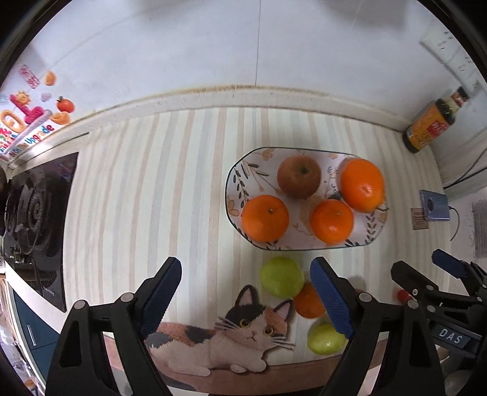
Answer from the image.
Operator: What does the reddish apple measure across?
Robot: roughly 62 mm
Operator: Hey, which is nearer the camera, the oval floral plate or the green fruit?
Robot: the green fruit
Operator: What is the true 3D distance from the reddish apple seen at (299, 176) to the oval floral plate seen at (240, 183)?
Robot: roughly 91 mm
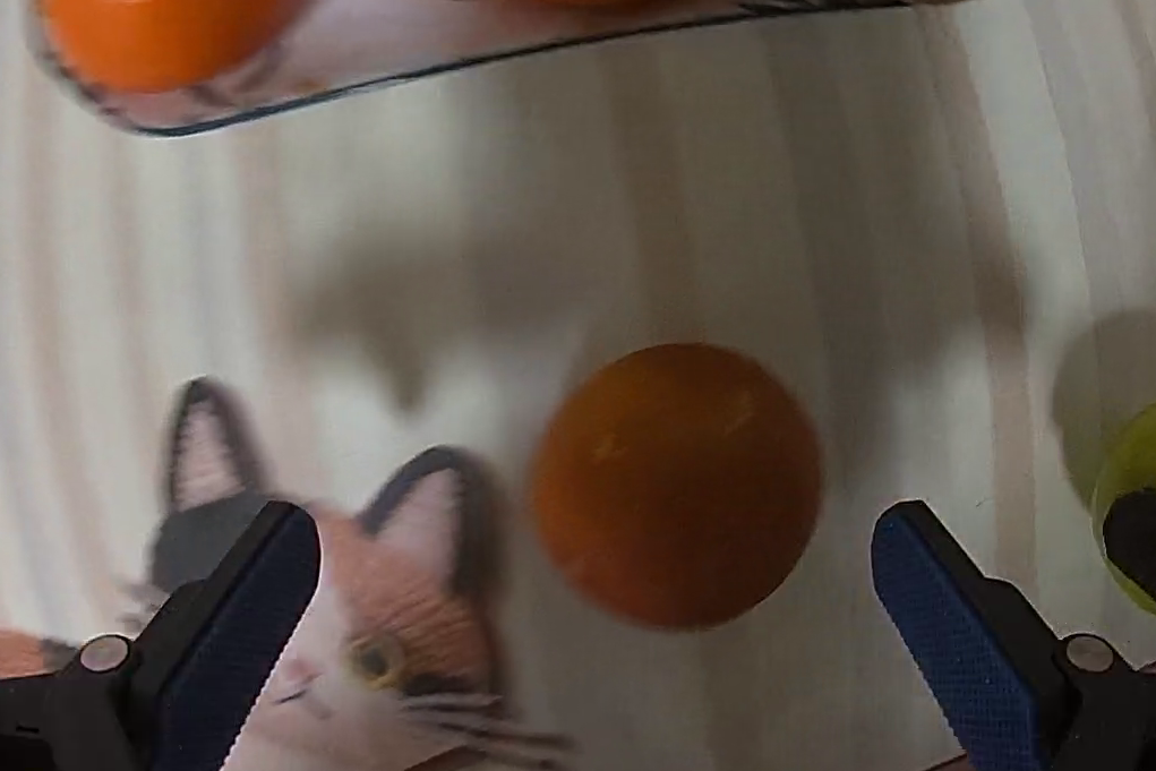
Operator: What does the loose orange measure across?
Robot: roughly 51 mm
Operator: Hey, which is nearer the camera, the loose orange or the fruit plate?
Robot: the loose orange
Operator: What is the true 3D distance from the fruit plate seen at (359, 34) to the loose orange seen at (678, 481)?
Robot: roughly 121 mm
